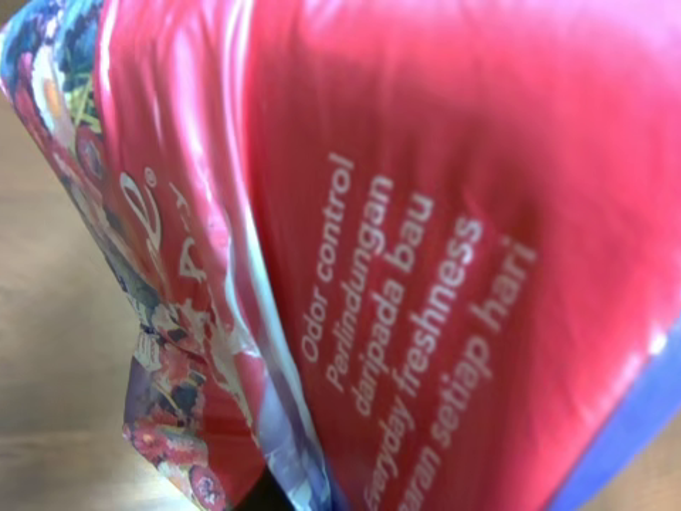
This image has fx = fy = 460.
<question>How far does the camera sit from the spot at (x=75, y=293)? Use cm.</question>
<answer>43 centimeters.</answer>
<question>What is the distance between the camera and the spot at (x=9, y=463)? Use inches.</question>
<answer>15 inches.</answer>
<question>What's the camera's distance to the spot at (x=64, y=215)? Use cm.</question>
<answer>44 centimeters.</answer>
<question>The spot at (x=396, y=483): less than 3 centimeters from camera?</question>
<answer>No.</answer>
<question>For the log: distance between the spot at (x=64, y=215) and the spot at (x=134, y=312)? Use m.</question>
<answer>0.11 meters.</answer>
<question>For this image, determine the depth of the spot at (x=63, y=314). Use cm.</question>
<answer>43 centimeters.</answer>
